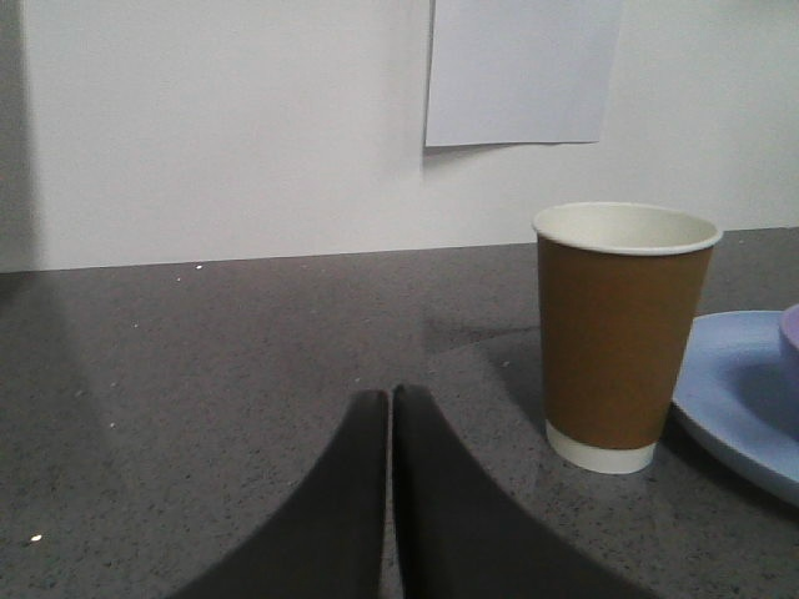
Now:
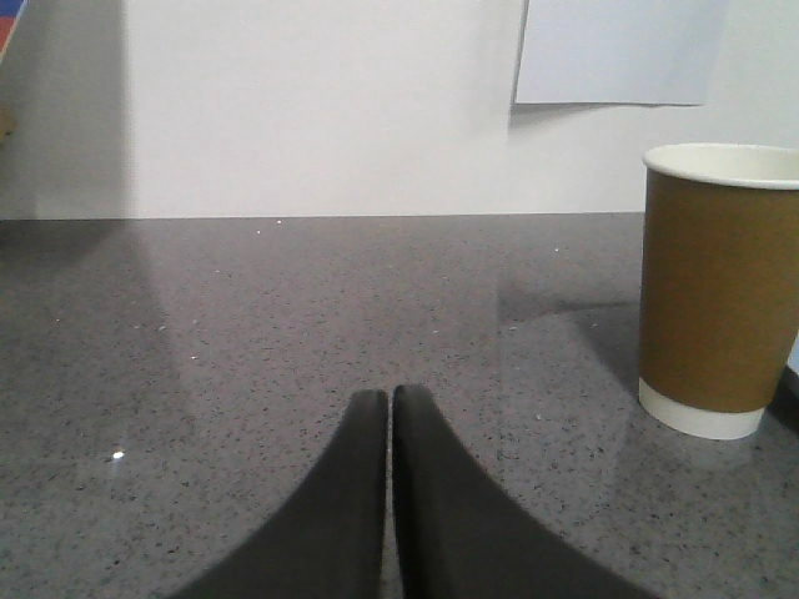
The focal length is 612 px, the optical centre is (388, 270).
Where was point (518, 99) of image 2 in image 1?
[428, 142]
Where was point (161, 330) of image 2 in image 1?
[78, 395]
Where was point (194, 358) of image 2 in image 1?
[113, 426]
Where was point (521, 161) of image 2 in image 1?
[436, 199]
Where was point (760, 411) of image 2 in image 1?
[652, 445]
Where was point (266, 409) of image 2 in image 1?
[190, 477]
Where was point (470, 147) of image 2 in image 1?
[387, 187]
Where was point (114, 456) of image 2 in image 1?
[32, 539]
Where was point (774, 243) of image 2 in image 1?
[651, 299]
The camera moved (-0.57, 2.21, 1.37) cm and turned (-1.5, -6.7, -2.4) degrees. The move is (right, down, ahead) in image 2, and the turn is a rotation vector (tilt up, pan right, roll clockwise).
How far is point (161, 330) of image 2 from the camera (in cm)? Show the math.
Match in image 1: (78, 395)
Lens distortion: small
With the camera's turn undone = (78, 395) rotated by (1.5, 6.7, 2.4) degrees = (160, 362)
Shift in y = 362 - 330 = 32 px
Pixels from centre = 362 - 270 = 92 px
Depth = (focal length × move down - pixels from centre × move ahead) / shift = (612 × 2.21 - 92 × 1.37) / 32 = (1352.52 - 126.04) / 32 = 1226.48 / 32 = 38.3 cm
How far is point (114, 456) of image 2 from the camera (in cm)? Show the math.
Match in image 1: (32, 539)
Lens distortion: small
With the camera's turn undone = (32, 539) rotated by (1.5, 6.7, 2.4) degrees = (115, 493)
Shift in y = 493 - 456 = 37 px
Pixels from centre = 493 - 270 = 223 px
Depth = (focal length × move down - pixels from centre × move ahead) / shift = (612 × 2.21 - 223 × 1.37) / 37 = (1352.52 - 305.51) / 37 = 1047.01 / 37 = 28.3 cm
